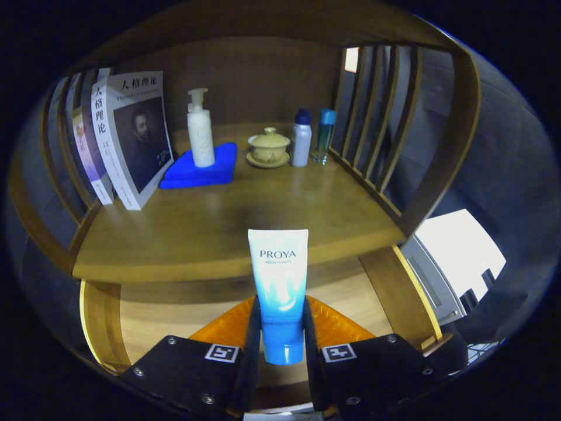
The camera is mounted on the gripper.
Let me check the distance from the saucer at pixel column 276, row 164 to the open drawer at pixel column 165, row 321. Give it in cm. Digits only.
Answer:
39.1
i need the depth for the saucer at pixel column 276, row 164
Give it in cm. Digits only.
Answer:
36.2
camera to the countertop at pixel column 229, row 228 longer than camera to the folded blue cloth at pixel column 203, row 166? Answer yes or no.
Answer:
no
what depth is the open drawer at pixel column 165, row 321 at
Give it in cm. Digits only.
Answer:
22.4
